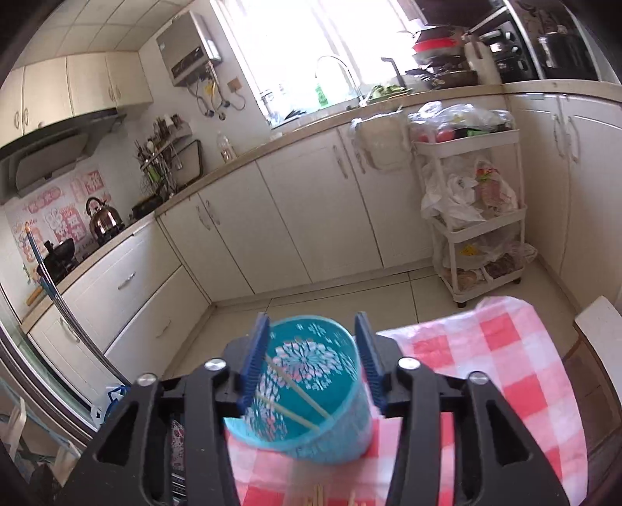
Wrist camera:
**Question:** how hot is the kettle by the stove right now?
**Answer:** can't tell from a photo

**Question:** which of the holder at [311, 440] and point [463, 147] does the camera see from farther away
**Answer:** Point [463, 147]

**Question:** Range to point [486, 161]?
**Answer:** Approximately 66.0 cm

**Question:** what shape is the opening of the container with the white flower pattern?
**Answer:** Its opening is round.

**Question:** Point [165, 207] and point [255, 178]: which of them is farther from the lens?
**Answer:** Point [165, 207]

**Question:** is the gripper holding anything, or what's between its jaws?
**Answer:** The jaws are open around a blue flower-patterned container with sticks in it, and I can't tell if they're touching it.

